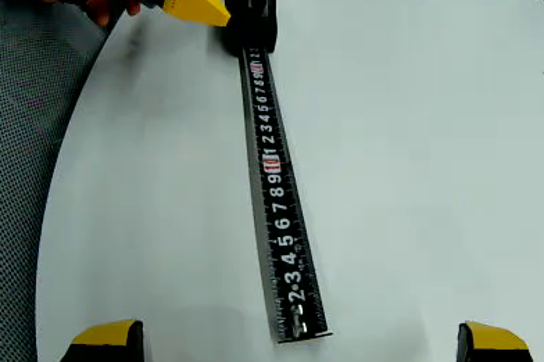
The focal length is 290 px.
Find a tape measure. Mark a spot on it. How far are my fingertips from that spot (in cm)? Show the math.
Where the fingertips would meet: at (309, 314), depth ≈ 12.5 cm
Tape measure: at (292, 289), depth ≈ 14.2 cm
Ahead = object depth - fingertip depth = 14.2 - 12.5 = 1.7 cm
Right of the fingertips ≈ -0.8 cm
Down from the fingertips ≈ -0.6 cm
Total distance = √(ahead² + right² + down²) = √(1.7² + (-0.8)² + (-0.6)²) = 2.0 cm
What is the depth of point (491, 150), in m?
0.210
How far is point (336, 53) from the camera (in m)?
0.257
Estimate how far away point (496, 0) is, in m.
0.406
